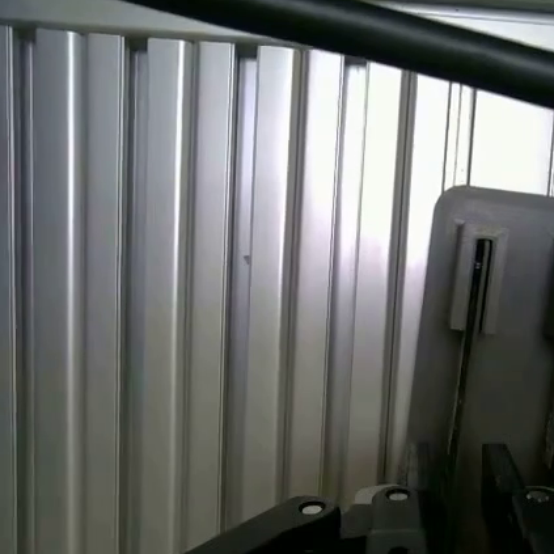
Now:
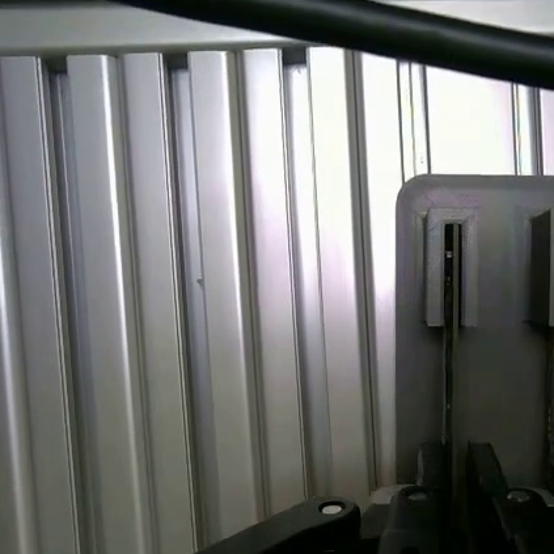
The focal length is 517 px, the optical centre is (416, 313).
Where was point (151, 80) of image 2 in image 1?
[222, 68]
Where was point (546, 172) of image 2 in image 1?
out of view
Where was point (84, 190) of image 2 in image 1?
[151, 164]
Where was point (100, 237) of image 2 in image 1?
[161, 209]
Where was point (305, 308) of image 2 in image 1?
[340, 295]
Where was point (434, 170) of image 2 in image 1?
[472, 181]
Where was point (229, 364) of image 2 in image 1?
[266, 337]
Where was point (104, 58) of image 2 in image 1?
[181, 43]
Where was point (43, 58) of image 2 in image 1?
[127, 37]
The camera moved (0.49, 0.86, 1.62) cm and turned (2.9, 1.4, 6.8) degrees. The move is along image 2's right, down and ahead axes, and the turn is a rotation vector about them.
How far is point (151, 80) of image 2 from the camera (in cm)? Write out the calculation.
Match in image 1: (222, 68)
Lens distortion: small
Corrected for the turn = (222, 68) rotated by (-2.9, -1.4, -6.8) degrees = (186, 122)
Parallax in y = 122 - 80 = 42 px
Pixels from centre = 122 - 313 = -191 px
Depth = (focal length · move down - pixels from centre · move ahead) / parallax = (517 · 0.86 - (-191) · 1.62) / 42 = (444.62 - (-309.42)) / 42 = 754.04 / 42 = 18.0 cm
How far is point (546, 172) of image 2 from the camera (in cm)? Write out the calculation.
Match in image 1: out of view, so can't triangulate
Depth by eye ≈ 18.1 cm
